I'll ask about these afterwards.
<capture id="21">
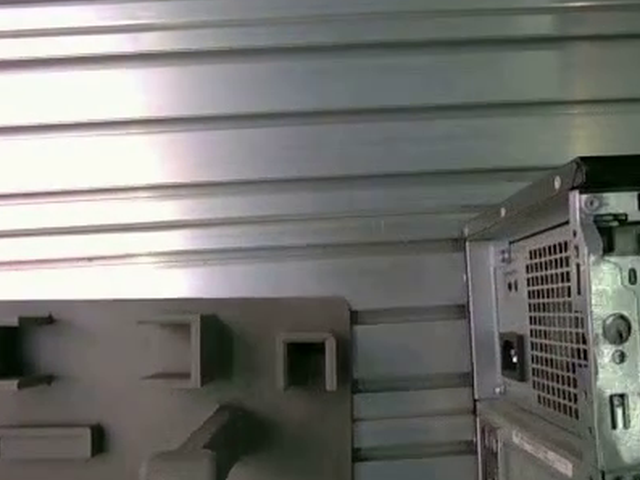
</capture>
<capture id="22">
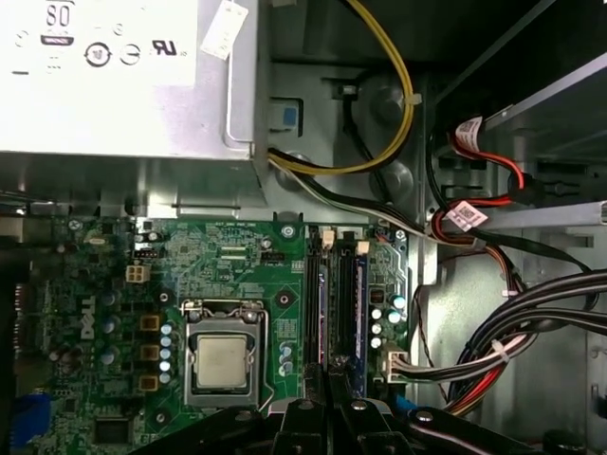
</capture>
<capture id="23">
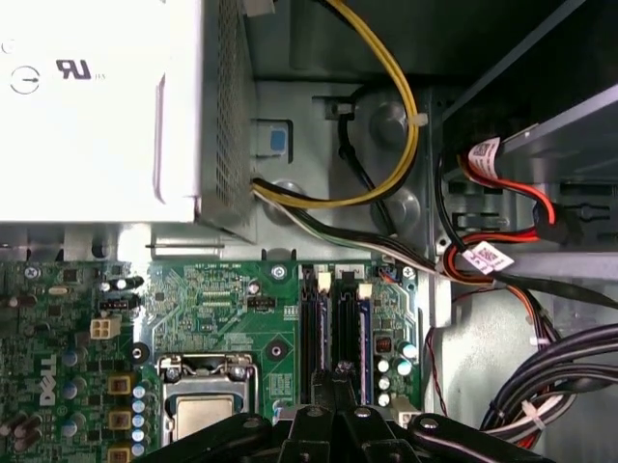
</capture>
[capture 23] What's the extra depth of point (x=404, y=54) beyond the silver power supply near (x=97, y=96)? Depth difference is 4.8 inches.
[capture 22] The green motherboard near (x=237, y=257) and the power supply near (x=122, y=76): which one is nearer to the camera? It's the power supply.
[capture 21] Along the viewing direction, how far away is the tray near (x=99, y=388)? I'd say 14.0 inches.
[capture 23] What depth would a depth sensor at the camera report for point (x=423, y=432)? Estimated at 3.8 inches.
